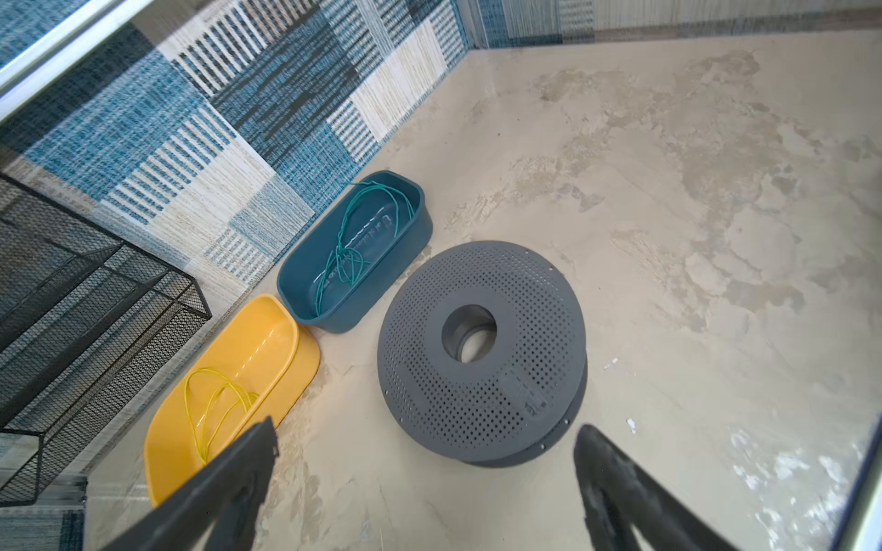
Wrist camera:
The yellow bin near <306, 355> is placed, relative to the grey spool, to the left in this shot.
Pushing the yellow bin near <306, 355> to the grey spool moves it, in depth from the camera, closer
